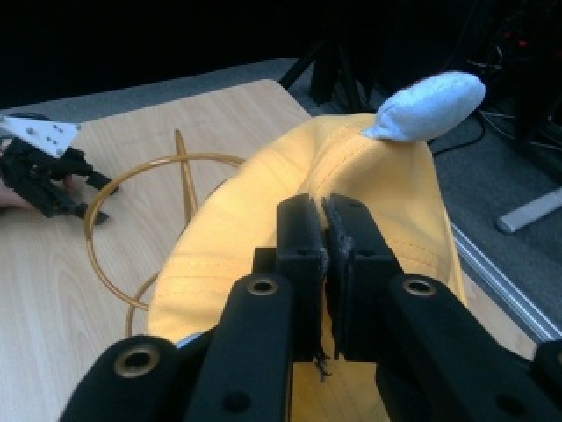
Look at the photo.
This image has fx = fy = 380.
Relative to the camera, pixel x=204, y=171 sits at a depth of 0.605 m.
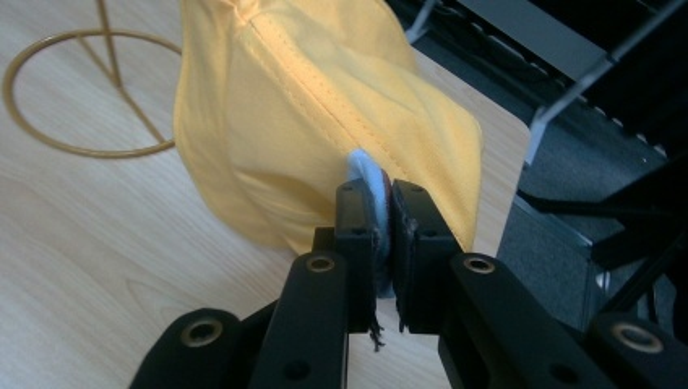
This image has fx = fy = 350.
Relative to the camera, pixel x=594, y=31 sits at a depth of 1.392 m.
